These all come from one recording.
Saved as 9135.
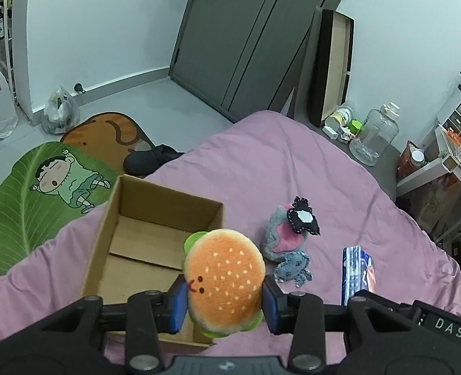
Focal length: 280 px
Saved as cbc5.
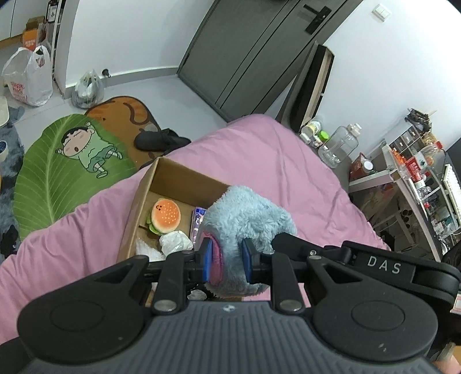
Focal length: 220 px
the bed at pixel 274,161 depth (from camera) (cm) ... 57.7
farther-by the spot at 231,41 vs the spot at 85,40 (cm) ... 46.2
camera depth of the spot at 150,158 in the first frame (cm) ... 104.0
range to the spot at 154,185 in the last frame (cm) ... 33.4
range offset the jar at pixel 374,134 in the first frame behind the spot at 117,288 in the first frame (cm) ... 45.8
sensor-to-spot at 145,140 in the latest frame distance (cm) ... 92.0
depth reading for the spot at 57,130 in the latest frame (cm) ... 73.0
